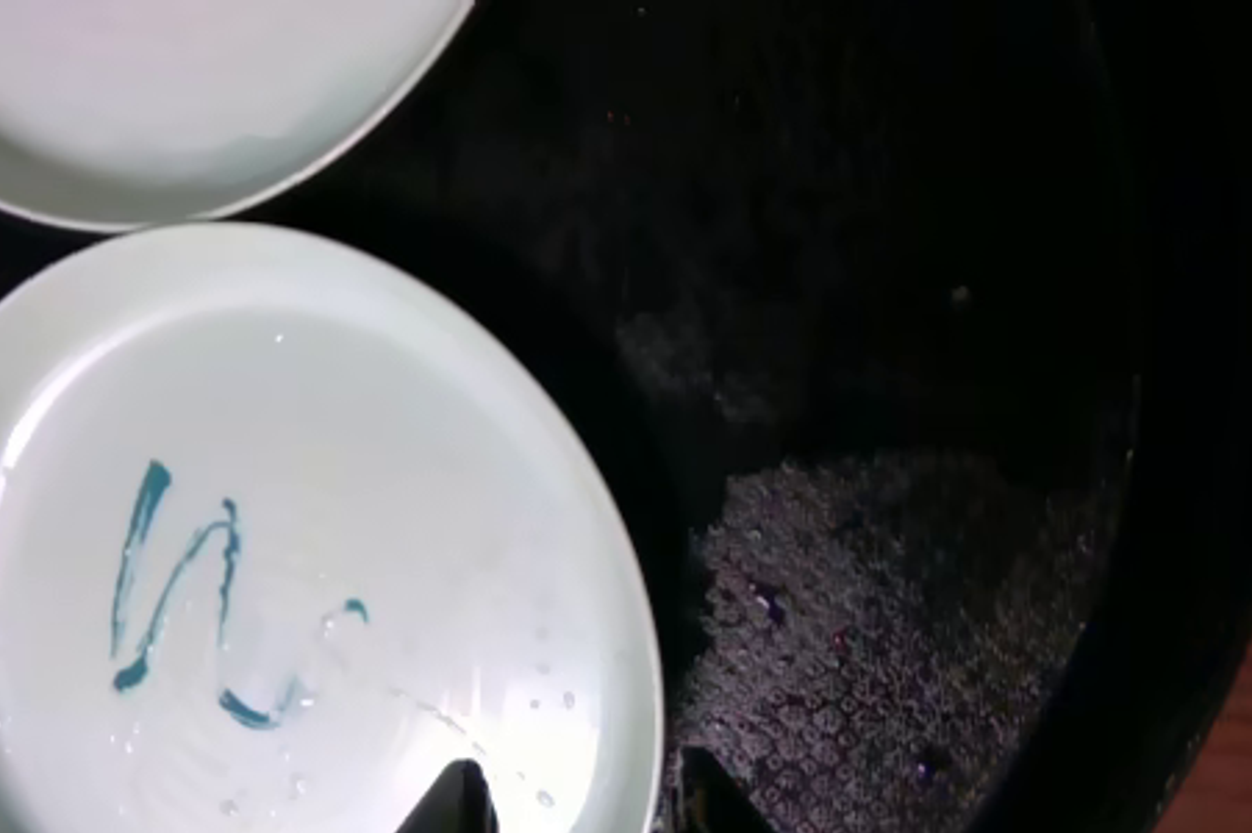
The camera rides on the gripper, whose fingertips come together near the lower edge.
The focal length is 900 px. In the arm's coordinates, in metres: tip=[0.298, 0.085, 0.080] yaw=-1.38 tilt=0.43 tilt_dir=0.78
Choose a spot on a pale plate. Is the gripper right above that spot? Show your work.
Pale plate: at (226, 415)
Spot straight below the gripper: (655, 657)
Gap right in the image ≈ -0.094 m
Gap up in the image ≈ 0.045 m
Image right, in the arm's axes = (cos(yaw), sin(yaw)) = (cos(-1.38), sin(-1.38)) = (0.190, -0.982)
Image up, in the arm's axes = (-sin(yaw), cos(yaw)) = (0.982, 0.190)
Move = gap right × image right + gap up × image up = -0.094 × (0.190, -0.982) + 0.045 × (0.982, 0.190) = (0.026, 0.101) m
New position = tip + move = (0.298, 0.085) + (0.026, 0.101) = (0.324, 0.186) m
Distance to move = √(0.026² + 0.101²) = 0.104 m
Lined up (within 0.02 m)? 0.104 ≥ 0.02, so no
